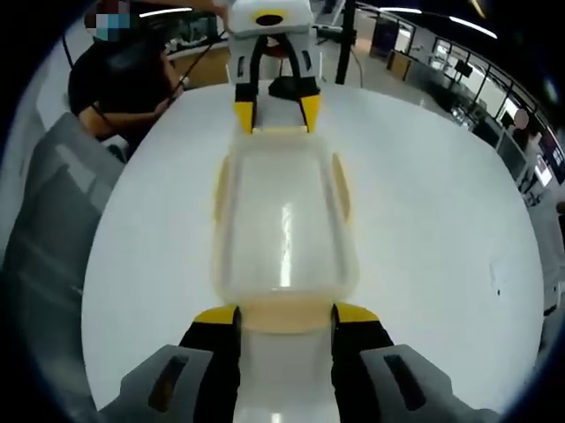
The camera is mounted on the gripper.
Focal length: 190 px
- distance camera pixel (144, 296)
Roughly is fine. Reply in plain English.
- Approximately 13 cm.
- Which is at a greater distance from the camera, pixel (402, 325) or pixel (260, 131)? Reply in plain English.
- Pixel (260, 131), it's more distant.
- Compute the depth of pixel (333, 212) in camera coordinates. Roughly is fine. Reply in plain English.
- Approximately 17 cm.
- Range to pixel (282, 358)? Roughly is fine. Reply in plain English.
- I'd say 11 cm.
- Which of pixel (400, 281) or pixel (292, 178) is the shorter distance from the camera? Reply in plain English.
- It looks like pixel (400, 281) is nearer.
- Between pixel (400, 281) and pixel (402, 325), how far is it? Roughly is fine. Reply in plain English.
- Close to 4 cm.
